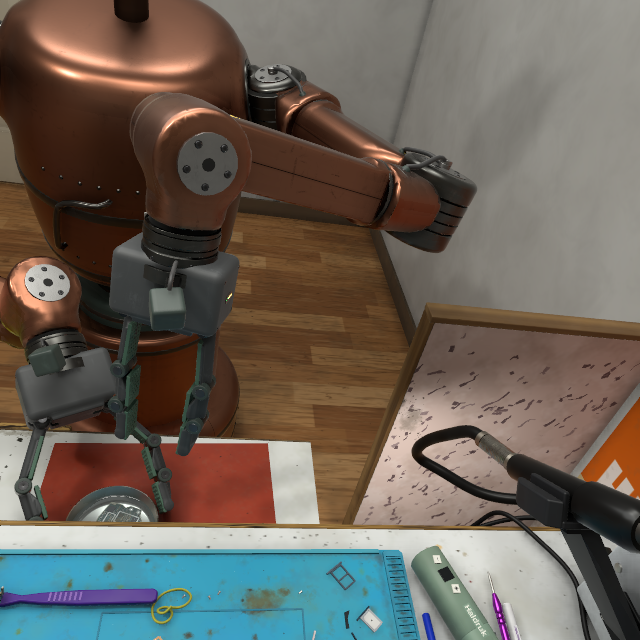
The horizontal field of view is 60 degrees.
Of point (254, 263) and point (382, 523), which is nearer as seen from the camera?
point (382, 523)

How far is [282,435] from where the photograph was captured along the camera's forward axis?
1.657 m

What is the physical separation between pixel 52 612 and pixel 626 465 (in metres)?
0.955

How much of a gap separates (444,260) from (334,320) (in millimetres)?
498

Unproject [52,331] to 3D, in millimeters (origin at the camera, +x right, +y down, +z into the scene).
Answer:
(-291, 13, 604)

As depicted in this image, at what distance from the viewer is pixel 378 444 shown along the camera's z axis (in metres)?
1.050

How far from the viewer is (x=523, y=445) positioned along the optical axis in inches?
42.59

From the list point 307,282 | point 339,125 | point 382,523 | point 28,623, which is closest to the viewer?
point 28,623

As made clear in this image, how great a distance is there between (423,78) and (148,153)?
6.873 feet

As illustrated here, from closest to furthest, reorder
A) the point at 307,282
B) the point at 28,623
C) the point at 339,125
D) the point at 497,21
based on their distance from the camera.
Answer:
the point at 28,623 → the point at 339,125 → the point at 497,21 → the point at 307,282

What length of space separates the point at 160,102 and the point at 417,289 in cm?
175.7

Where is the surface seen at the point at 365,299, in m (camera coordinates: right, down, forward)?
(0.189, -0.085, 2.306)

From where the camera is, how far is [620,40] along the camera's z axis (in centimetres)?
112.3

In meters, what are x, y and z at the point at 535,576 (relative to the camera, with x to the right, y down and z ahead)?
(0.222, 0.264, 0.571)

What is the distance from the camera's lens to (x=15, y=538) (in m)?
0.501

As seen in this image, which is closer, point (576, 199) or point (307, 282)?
point (576, 199)

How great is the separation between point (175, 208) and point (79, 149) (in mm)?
510

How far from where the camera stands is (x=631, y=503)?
386mm

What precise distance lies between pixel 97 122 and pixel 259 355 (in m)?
1.194

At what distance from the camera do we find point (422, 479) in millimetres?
1119

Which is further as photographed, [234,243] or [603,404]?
[234,243]

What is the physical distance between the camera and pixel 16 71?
790 mm

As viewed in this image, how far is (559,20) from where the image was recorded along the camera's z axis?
4.395 ft
